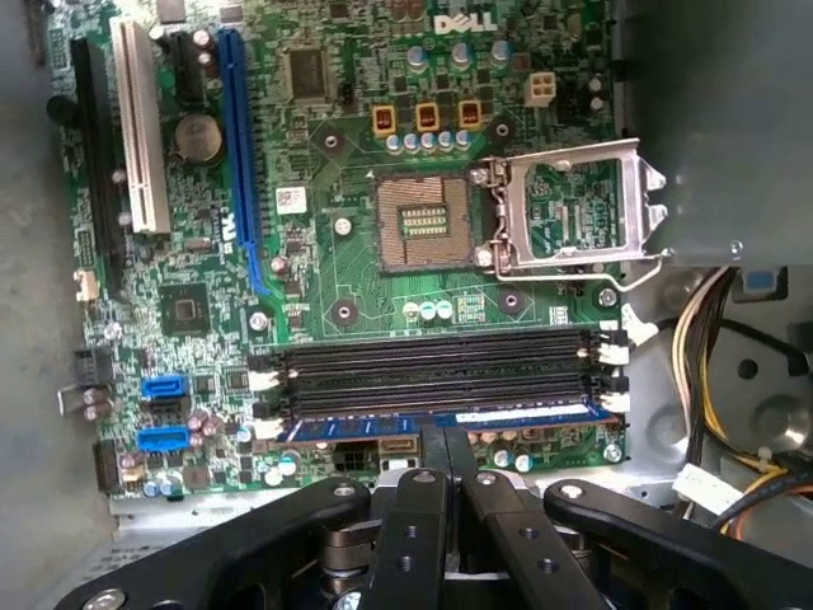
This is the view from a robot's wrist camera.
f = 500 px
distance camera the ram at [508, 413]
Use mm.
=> about 206 mm
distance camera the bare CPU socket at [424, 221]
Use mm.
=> about 220 mm
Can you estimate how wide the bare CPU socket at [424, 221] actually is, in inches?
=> about 1.5 in
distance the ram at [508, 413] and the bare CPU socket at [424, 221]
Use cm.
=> about 8.9 cm
